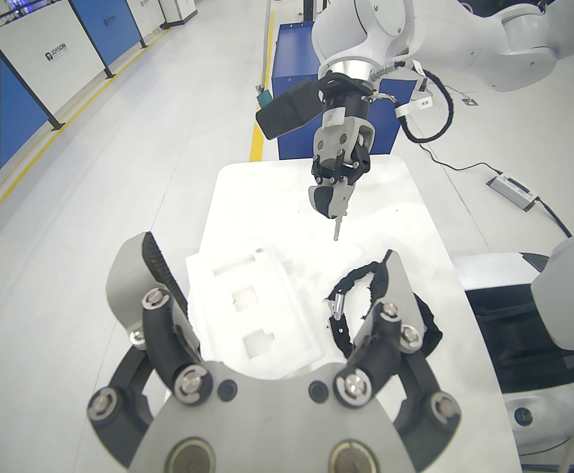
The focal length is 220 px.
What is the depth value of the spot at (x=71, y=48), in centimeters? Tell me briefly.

Along the camera's viewing axis, the spot at (x=71, y=48) is 262.4 cm out.

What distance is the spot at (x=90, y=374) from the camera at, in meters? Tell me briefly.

The distance between the lens and the spot at (x=90, y=374) is 0.989 m.

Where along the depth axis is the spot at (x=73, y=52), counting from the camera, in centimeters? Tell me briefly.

The spot at (x=73, y=52) has a depth from the camera of 266.2 cm.

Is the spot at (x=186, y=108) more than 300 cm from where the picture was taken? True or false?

False.

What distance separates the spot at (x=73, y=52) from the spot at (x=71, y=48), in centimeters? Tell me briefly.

Measured in 3D, the distance from the spot at (x=73, y=52) to the spot at (x=71, y=48) is 5.3 cm.

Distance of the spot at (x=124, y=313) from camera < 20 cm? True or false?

True.

